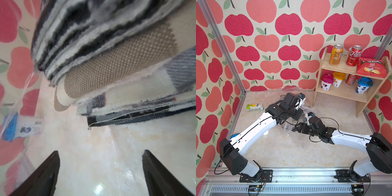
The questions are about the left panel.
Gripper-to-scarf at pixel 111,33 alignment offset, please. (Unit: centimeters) right 0.8 / up 9.0
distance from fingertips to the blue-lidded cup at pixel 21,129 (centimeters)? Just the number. 39.1
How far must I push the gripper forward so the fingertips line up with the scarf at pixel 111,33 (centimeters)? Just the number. 2.2
